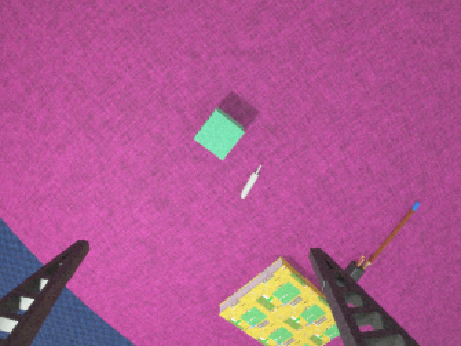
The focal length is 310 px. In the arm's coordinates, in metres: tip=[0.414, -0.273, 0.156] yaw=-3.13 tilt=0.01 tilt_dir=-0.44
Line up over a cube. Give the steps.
Cube: at (219, 133)
Going straight down, the gripper lands at: (217, 133)
Error right in the image ≈ 0.002 m
Error up in the image ≈ 0.000 m
Image right, in the arm's axes = (cos(yaw), sin(yaw)) = (cos(-3.13), sin(-3.13)) = (-1.000, -0.012)
Image up, in the arm's axes = (-sin(yaw), cos(yaw)) = (0.012, -1.000)
Move = error right × image right + error up × image up = 0.002 × (-1.000, -0.012) + 0.000 × (0.012, -1.000) = (-0.002, 0.000) m
Target = tip + move = (0.414, -0.273) + (-0.002, 0.000) = (0.412, -0.273) m
Length of the move = √((-0.002)² + 0.000²) = 0.002 m
Lined up already (within 0.02 m)? 0.002 < 0.02, so yes
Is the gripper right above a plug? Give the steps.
Plug: at (251, 182)
Going straight down, the gripper lands at: (217, 133)
Error right in the image ≈ 0.045 m
Error up in the image ≈ -0.073 m
Image right, in the arm's axes = (cos(yaw), sin(yaw)) = (cos(-3.13), sin(-3.13)) = (-1.000, -0.012)
Image up, in the arm's axes = (-sin(yaw), cos(yaw)) = (0.012, -1.000)
Move = error right × image right + error up × image up = 0.045 × (-1.000, -0.012) + (-0.073) × (0.012, -1.000) = (-0.046, 0.072) m
Target = tip + move = (0.414, -0.273) + (-0.046, 0.072) = (0.368, -0.201) m
Length of the move = √((-0.046)² + 0.072²) = 0.085 m
Lined up (within 0.02 m)? 0.085 ≥ 0.02, so no
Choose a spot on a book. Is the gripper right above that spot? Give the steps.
Book: at (282, 312)
Going straight down, the gripper lands at: (217, 133)
Error right in the image ≈ 0.110 m
Error up in the image ≈ -0.290 m
Image right, in the arm's axes = (cos(yaw), sin(yaw)) = (cos(-3.13), sin(-3.13)) = (-1.000, -0.012)
Image up, in the arm's axes = (-sin(yaw), cos(yaw)) = (0.012, -1.000)
Move = error right × image right + error up × image up = 0.110 × (-1.000, -0.012) + (-0.290) × (0.012, -1.000) = (-0.113, 0.289) m
Target = tip + move = (0.414, -0.273) + (-0.113, 0.289) = (0.301, 0.016) m
Length of the move = √((-0.113)² + 0.289²) = 0.310 m
Lined up (within 0.02 m)? 0.310 ≥ 0.02, so no
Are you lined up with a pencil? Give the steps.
Pencil: at (394, 232)
Going straight down, the gripper lands at: (217, 133)
Error right in the image ≈ 0.283 m
Error up in the image ≈ -0.149 m
Image right, in the arm's axes = (cos(yaw), sin(yaw)) = (cos(-3.13), sin(-3.13)) = (-1.000, -0.012)
Image up, in the arm's axes = (-sin(yaw), cos(yaw)) = (0.012, -1.000)
Move = error right × image right + error up × image up = 0.283 × (-1.000, -0.012) + (-0.149) × (0.012, -1.000) = (-0.285, 0.146) m
Target = tip + move = (0.414, -0.273) + (-0.285, 0.146) = (0.129, -0.127) m
Length of the move = √((-0.285)² + 0.146²) = 0.320 m
Lined up (within 0.02 m)? 0.320 ≥ 0.02, so no
